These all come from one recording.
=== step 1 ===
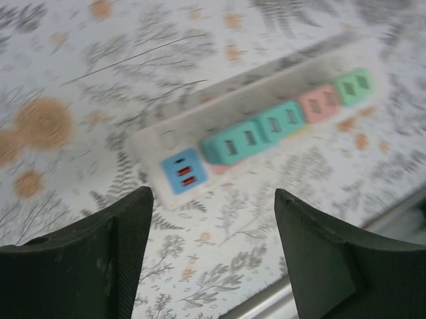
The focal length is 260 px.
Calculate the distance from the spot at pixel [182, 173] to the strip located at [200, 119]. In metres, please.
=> 0.052
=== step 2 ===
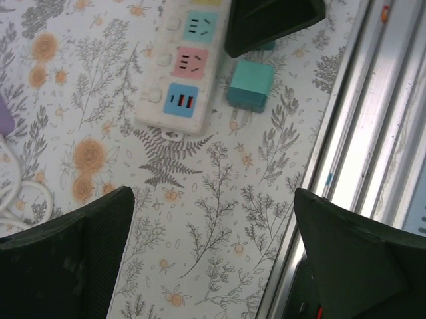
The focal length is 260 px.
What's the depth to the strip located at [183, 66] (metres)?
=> 0.282
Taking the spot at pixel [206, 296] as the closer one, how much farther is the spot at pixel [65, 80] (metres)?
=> 0.062
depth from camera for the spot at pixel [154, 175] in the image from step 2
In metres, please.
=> 0.311
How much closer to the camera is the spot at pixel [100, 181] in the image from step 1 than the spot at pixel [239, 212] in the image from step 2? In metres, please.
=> 0.041
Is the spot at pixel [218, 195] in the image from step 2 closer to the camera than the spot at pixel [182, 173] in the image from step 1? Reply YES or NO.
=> NO
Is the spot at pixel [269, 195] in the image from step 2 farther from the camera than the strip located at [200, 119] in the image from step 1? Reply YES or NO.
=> YES
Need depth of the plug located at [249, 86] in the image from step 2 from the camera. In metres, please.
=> 0.269
